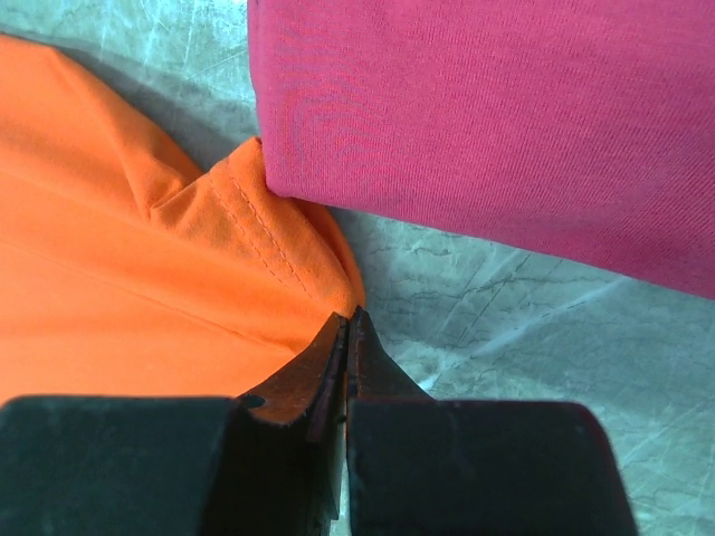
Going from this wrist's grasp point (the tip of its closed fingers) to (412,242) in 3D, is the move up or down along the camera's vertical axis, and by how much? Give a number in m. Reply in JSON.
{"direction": "up", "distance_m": 0.026}

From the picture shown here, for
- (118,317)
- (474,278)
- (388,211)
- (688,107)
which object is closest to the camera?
(688,107)

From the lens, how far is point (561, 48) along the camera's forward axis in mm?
77

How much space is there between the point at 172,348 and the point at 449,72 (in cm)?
16.7

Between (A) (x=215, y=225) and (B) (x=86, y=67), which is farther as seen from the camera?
(B) (x=86, y=67)

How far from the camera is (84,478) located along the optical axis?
3.0 centimetres

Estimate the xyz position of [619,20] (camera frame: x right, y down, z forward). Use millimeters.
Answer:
(42, -41, 72)

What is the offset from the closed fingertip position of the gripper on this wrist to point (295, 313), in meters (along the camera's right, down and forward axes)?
(-0.020, -0.001, 0.009)

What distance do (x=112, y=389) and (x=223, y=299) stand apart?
0.11 meters

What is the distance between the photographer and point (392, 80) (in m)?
0.09

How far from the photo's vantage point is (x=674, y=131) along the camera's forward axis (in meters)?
0.08

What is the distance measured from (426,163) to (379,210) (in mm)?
21

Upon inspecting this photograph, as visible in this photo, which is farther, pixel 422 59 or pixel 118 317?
pixel 118 317

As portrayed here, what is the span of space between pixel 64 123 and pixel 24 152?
0.02 meters

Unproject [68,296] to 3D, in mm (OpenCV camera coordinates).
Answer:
(-140, 14, 204)

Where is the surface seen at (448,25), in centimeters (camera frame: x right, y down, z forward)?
(1.5, -4.5, 8.2)

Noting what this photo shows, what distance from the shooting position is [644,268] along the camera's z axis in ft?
0.33

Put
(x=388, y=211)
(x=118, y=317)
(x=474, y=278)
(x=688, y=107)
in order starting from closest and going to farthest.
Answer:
(x=688, y=107) → (x=388, y=211) → (x=474, y=278) → (x=118, y=317)

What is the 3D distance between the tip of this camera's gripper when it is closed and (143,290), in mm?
91

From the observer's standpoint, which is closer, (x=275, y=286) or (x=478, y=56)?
(x=478, y=56)

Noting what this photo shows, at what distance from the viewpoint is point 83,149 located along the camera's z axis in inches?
5.99

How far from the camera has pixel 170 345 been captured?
19.3cm

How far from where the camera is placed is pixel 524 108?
0.08 metres

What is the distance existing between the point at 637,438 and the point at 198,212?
155 mm

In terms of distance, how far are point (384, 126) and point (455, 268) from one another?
0.06 meters

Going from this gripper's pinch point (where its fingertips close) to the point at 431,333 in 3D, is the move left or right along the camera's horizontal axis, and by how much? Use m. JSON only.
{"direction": "right", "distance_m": 0.028}

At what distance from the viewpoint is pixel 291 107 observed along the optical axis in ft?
0.34
